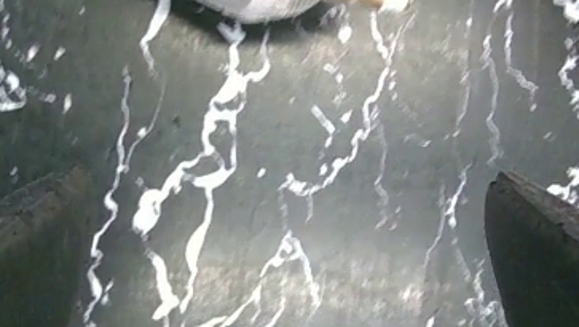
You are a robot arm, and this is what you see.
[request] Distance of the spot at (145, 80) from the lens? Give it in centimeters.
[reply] 33.0 centimeters
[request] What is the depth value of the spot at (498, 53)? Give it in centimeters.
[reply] 36.5 centimeters
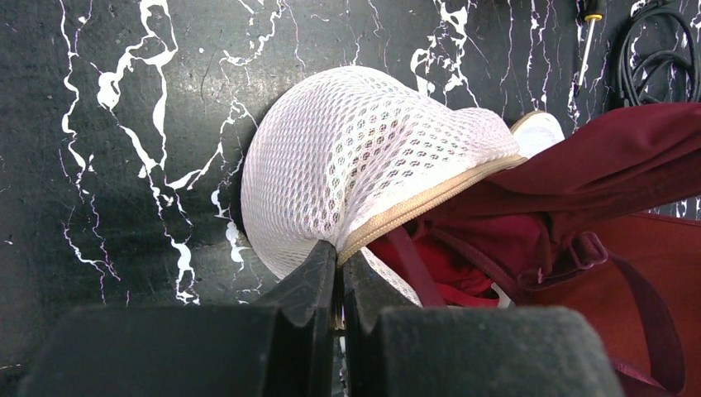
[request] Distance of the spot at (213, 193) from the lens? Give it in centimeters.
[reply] 23.4 centimeters
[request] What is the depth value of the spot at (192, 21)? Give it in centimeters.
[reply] 21.6 centimeters
